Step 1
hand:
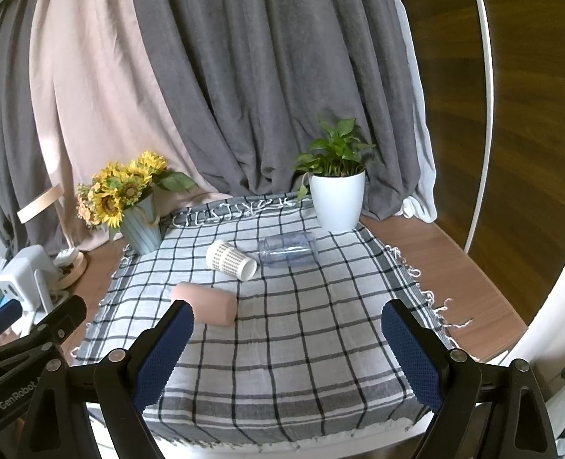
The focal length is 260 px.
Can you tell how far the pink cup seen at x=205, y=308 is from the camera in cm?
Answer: ~40.7 centimetres
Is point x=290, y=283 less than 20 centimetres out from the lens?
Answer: no
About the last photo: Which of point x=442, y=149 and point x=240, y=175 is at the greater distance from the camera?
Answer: point x=240, y=175
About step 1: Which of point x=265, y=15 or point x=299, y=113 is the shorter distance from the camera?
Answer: point x=265, y=15
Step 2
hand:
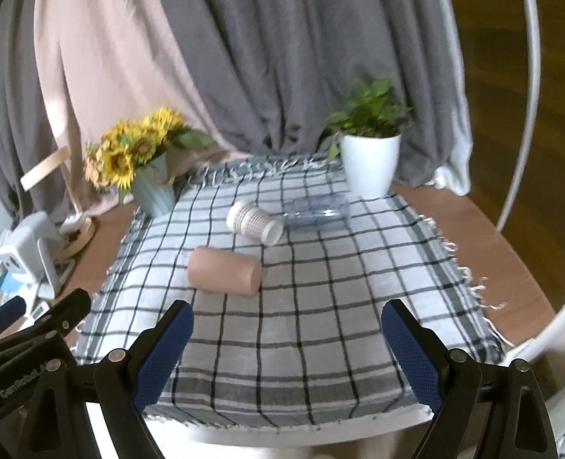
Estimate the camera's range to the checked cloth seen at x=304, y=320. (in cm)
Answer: ~35.1 centimetres
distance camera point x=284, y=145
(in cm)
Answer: ~69.8 centimetres
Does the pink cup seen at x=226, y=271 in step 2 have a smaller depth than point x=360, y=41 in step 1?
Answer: yes
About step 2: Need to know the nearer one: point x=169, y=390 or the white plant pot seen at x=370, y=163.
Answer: point x=169, y=390
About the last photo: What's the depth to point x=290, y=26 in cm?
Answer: ~43.5 centimetres
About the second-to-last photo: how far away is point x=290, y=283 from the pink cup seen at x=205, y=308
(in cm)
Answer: ~17.9 centimetres
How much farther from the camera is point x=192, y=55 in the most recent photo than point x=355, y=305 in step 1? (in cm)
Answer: 9.3 centimetres
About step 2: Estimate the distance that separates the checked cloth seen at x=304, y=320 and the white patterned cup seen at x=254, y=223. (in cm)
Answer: ~20.2 centimetres
